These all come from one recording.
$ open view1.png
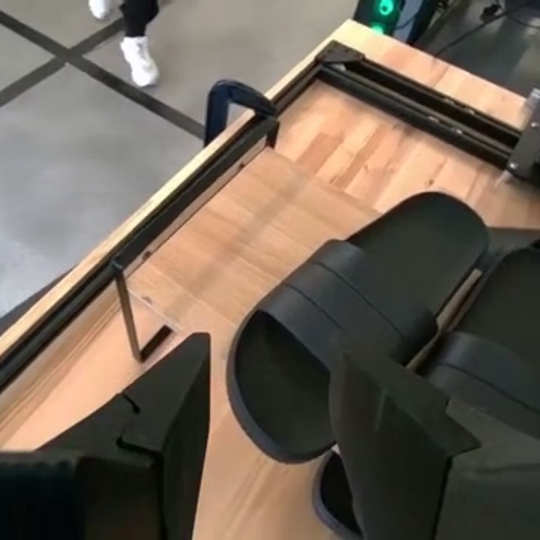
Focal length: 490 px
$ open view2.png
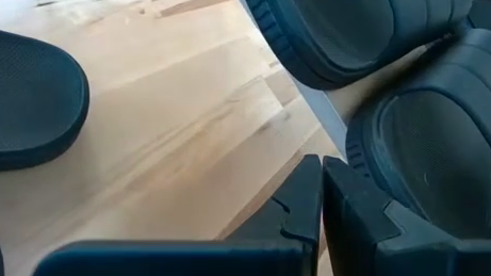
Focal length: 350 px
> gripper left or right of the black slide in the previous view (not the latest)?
Left.
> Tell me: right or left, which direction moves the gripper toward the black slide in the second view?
Left.
